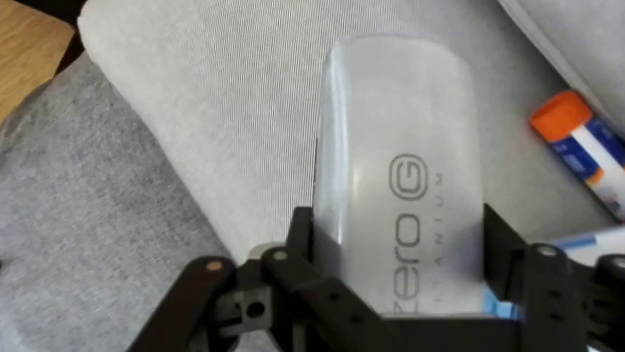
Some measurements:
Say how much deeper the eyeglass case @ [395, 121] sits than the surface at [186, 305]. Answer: around 2.1 inches
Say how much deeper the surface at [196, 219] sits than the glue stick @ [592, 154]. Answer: around 8.9 inches
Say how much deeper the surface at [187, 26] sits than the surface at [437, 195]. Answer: around 5.0 inches
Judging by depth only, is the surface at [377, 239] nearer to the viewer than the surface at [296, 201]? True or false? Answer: true
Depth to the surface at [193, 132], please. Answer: around 10.9 inches
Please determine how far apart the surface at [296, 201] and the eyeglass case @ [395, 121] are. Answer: around 4.8 inches
